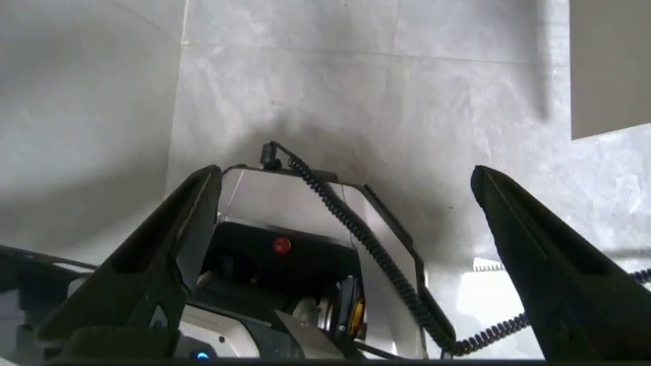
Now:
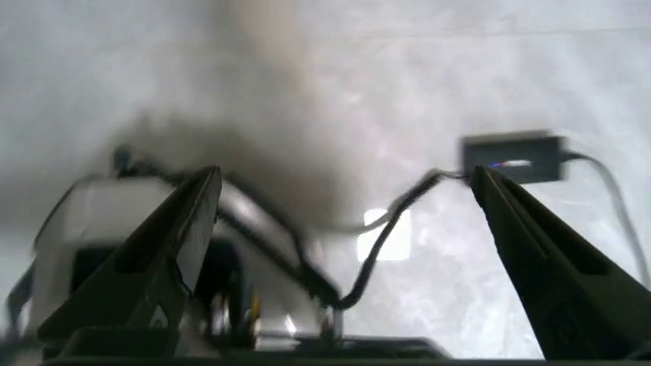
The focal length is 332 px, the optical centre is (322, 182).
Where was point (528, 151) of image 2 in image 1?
out of view
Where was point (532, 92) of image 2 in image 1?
out of view
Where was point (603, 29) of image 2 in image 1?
out of view
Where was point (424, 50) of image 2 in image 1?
out of view
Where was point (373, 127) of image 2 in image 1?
[630, 173]
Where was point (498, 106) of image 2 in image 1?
out of view
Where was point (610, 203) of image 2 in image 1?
out of view
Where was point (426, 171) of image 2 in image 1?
out of view
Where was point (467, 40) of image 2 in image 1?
out of view
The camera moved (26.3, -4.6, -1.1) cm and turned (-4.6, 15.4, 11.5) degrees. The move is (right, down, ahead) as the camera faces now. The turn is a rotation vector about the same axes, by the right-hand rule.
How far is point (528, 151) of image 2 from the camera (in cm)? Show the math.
Same point in image 1: out of view, so can't triangulate
Depth by eye: about 70.5 cm
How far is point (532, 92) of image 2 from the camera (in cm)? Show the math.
Same point in image 1: out of view, so can't triangulate
Depth by eye: about 73.0 cm
